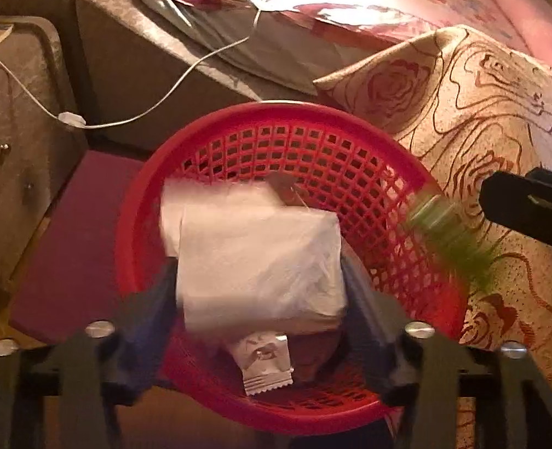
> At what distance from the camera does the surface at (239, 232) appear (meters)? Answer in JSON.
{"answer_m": 0.115}
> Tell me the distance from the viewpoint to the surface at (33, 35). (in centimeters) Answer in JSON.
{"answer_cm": 45.1}
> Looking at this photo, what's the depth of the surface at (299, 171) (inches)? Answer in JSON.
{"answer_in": 10.7}
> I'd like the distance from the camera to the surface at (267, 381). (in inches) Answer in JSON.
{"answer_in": 6.6}
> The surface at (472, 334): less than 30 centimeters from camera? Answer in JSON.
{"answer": true}
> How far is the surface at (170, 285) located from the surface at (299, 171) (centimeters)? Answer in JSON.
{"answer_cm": 18.9}
